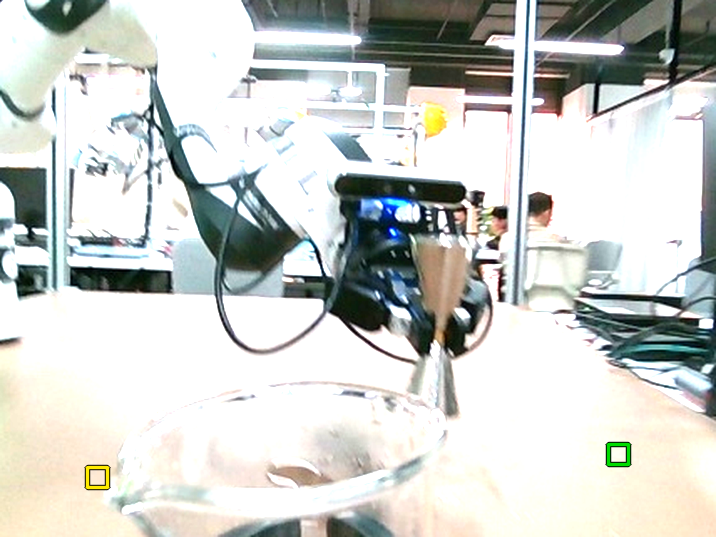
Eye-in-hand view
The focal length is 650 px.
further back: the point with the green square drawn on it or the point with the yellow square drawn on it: the point with the green square drawn on it
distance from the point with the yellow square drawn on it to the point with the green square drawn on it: 46.7cm
